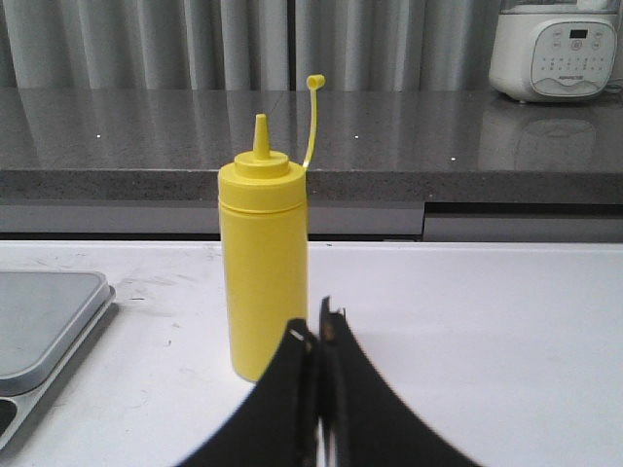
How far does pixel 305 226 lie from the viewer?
33.9 centimetres

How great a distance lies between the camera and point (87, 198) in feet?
1.895

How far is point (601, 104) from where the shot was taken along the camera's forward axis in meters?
0.928

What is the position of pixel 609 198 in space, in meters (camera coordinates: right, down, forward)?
(0.344, -0.027, 0.553)

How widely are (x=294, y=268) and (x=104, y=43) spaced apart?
1.006 m

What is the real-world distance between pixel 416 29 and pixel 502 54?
0.227 metres

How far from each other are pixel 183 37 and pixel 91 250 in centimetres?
71.6

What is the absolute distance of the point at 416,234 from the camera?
60.4cm

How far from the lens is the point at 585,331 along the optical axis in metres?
0.430

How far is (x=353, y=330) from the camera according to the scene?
0.433 metres

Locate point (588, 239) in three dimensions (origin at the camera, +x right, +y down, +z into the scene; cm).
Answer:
(34.3, 2.2, 59.2)

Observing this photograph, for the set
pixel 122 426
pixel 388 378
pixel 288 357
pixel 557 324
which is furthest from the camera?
pixel 557 324

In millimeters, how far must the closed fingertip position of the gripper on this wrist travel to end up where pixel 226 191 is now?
215

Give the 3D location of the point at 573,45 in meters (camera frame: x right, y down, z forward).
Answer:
(0.463, -0.309, 0.844)

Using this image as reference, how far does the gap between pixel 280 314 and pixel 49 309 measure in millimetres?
200

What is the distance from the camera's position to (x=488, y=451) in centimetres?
31.4

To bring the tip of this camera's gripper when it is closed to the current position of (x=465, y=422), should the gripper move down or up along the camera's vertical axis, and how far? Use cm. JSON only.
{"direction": "down", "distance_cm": 10.8}

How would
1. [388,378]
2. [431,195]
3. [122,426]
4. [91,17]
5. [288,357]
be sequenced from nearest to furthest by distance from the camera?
1. [288,357]
2. [122,426]
3. [388,378]
4. [431,195]
5. [91,17]

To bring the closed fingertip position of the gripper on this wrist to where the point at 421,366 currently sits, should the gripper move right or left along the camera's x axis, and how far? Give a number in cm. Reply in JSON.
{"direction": "right", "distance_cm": 8.8}

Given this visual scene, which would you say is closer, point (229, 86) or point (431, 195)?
point (431, 195)

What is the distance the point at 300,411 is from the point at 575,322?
44.6 centimetres

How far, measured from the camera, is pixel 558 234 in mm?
591

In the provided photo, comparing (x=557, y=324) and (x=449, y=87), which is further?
(x=449, y=87)

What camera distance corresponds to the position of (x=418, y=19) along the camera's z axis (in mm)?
1075

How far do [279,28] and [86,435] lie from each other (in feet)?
3.131

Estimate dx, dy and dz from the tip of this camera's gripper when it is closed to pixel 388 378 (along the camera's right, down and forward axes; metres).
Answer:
(0.060, 0.091, 0.260)

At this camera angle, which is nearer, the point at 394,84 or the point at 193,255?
the point at 193,255
